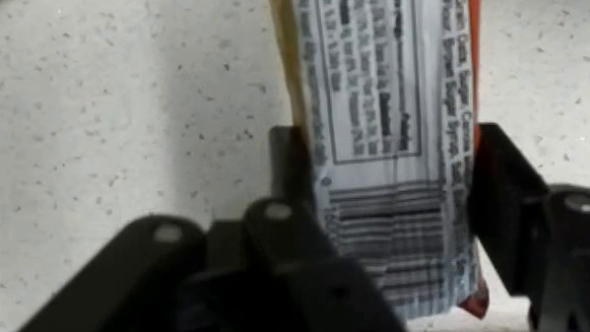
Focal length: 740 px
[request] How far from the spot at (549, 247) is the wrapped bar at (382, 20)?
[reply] 5.2 cm.
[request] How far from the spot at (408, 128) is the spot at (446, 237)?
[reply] 2.7 cm.
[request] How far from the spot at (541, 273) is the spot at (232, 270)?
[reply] 5.1 cm.
